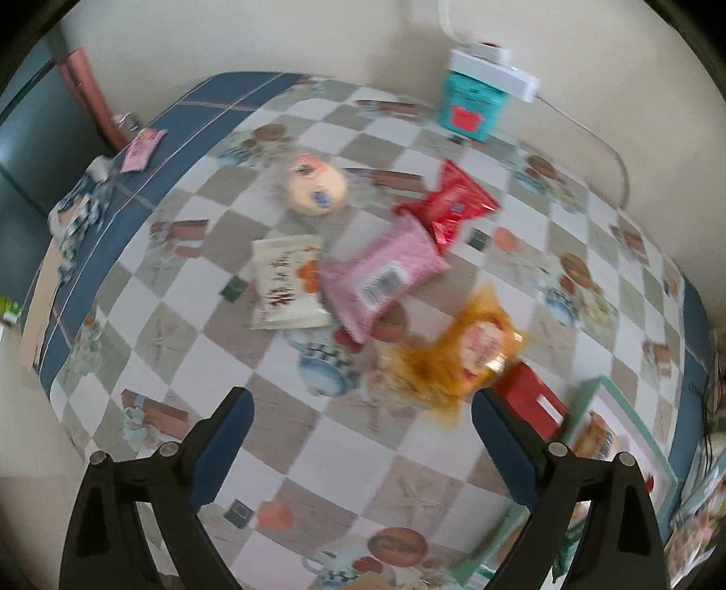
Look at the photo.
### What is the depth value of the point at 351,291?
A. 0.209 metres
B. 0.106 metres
A. 0.209 metres

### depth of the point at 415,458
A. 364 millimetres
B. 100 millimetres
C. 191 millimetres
C. 191 millimetres

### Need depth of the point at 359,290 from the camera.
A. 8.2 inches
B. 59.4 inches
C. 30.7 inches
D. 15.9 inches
A. 8.2 inches

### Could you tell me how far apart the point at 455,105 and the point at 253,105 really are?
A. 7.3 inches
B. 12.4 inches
B. 12.4 inches

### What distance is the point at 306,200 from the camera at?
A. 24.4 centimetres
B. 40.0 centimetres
A. 24.4 centimetres

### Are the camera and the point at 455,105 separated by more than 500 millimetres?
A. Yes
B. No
B. No

